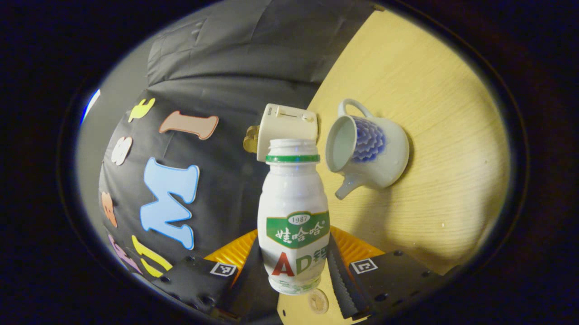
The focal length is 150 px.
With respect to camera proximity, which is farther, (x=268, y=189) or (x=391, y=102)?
(x=391, y=102)

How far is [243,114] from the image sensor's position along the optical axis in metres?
0.645

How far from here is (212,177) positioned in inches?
19.62

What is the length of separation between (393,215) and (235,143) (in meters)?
0.599

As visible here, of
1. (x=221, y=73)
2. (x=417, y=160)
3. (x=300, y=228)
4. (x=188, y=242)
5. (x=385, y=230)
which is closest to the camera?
(x=300, y=228)

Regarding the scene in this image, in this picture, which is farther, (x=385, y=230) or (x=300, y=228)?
(x=385, y=230)

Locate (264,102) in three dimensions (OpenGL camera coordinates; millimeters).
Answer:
(-144, 366, -670)

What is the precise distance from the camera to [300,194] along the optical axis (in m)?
0.089

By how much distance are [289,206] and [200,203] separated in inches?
20.18

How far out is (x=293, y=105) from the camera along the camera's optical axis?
0.694 metres

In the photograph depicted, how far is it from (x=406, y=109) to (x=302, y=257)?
205mm

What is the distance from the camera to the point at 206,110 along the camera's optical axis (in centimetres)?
59.7

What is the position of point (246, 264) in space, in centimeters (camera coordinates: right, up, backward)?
(-3.0, -7.2, -6.9)

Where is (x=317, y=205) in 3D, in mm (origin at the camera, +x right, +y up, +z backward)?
(16, -29, -92)

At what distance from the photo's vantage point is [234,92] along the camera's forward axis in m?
0.635

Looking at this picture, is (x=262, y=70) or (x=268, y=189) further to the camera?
(x=262, y=70)

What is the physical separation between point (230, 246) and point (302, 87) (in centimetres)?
77.8

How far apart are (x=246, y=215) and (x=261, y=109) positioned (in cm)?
56.1

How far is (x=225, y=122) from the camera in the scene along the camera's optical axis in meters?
0.602

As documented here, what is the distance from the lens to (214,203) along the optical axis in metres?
0.466

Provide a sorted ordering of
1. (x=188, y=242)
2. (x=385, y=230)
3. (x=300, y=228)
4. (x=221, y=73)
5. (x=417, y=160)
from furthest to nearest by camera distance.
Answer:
(x=221, y=73) → (x=188, y=242) → (x=385, y=230) → (x=417, y=160) → (x=300, y=228)

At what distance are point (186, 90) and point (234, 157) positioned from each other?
622 mm

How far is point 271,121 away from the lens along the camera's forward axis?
0.372 metres
